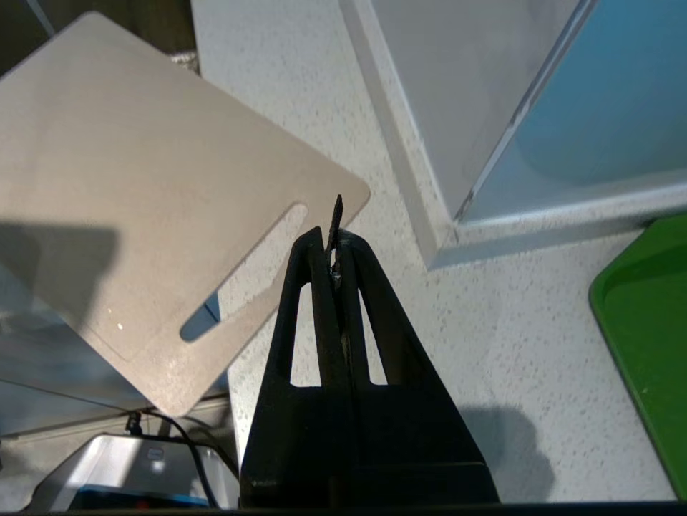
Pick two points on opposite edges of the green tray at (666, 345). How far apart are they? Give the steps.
True size ≈ 18.9 cm
Edges: (666, 217), (666, 474)
Apparent size = 474 - 217 = 257 px
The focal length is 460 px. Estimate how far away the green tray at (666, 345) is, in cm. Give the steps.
Distance = focal length · true size / apparent size = 460 · 18.9 / 257 = 33.8 cm
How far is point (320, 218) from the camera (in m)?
0.41
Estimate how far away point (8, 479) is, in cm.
115.3
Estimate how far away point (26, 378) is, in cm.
61.4
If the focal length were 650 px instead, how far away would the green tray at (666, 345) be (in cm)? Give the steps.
Distance = focal length · true size / apparent size = 650 · 18.9 / 257 = 47.8 cm
